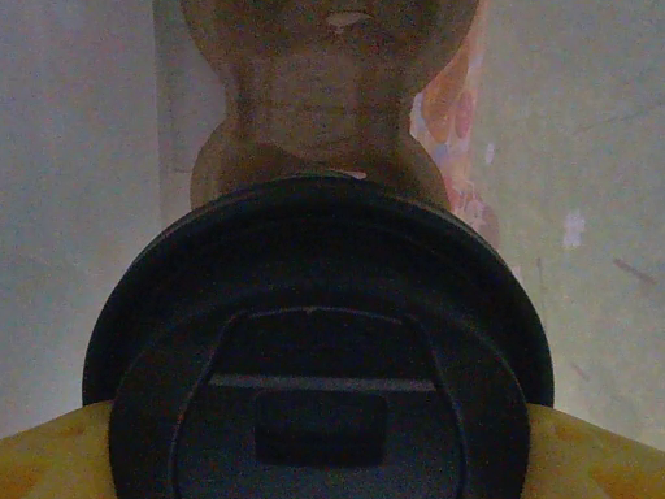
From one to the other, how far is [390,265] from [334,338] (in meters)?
0.015

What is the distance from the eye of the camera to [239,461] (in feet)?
0.252

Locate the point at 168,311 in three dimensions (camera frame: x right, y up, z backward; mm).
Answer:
(-26, -10, -78)

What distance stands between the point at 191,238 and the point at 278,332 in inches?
0.98

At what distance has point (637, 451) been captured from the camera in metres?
0.074

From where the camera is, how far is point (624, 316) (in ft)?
0.367

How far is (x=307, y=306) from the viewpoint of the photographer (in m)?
0.071

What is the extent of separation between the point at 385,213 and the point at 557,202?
63mm

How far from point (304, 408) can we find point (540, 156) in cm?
9.3

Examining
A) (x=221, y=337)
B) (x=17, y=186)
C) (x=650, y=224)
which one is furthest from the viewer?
(x=17, y=186)

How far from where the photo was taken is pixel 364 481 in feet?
0.258

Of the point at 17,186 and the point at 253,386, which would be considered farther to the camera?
the point at 17,186

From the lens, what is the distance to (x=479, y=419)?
0.252 feet

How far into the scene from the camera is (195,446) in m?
0.076

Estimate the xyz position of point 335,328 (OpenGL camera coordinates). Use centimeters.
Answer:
(0.0, -1.1, -7.2)

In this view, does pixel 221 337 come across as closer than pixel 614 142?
Yes

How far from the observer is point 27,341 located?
0.249m
